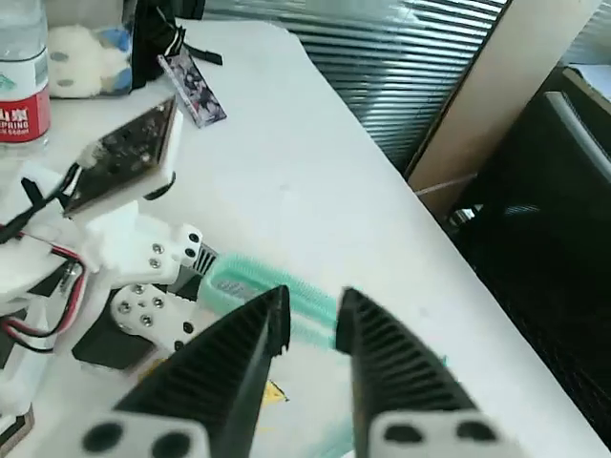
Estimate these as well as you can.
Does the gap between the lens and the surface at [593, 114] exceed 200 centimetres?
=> no
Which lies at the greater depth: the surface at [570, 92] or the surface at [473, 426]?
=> the surface at [570, 92]
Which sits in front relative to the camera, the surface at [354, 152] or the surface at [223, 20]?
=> the surface at [354, 152]
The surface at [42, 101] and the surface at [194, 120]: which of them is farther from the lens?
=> the surface at [194, 120]
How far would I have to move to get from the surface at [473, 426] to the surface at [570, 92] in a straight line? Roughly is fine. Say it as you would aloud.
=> one hundred forty-eight centimetres
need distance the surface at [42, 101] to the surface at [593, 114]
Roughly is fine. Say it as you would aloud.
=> one hundred forty-one centimetres
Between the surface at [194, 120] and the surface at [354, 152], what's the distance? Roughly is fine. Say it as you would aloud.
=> twenty-three centimetres
